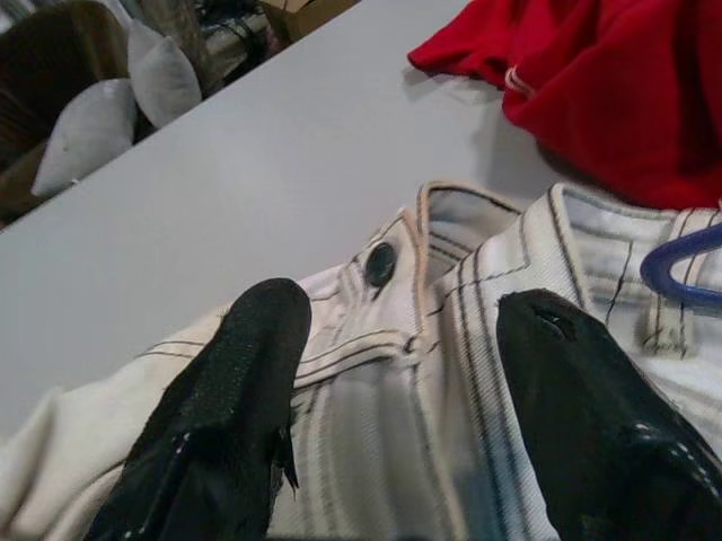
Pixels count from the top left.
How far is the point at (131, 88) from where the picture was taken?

That's 41.1 in.

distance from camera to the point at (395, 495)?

Estimated at 4.3 in.

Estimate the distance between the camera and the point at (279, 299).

About 3.5 in from the camera.

